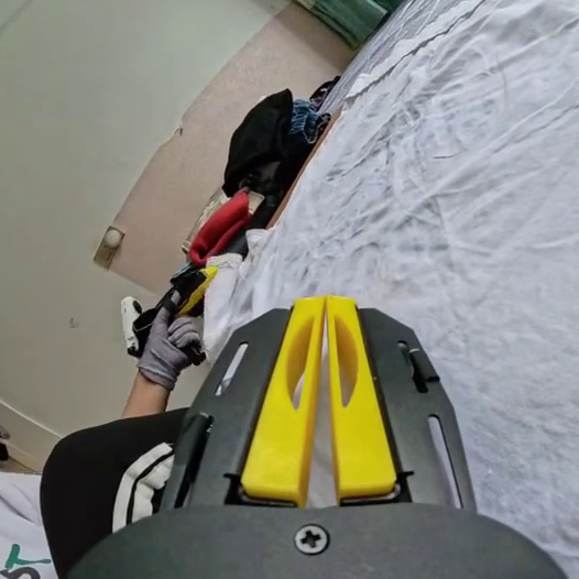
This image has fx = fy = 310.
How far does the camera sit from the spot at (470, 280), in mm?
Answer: 163 mm
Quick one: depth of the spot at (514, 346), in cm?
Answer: 12 cm
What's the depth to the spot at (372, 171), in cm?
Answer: 39 cm
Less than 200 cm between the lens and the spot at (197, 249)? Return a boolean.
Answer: True
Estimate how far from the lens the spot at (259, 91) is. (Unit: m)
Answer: 1.92 m
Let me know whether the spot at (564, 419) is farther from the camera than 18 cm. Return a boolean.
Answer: False
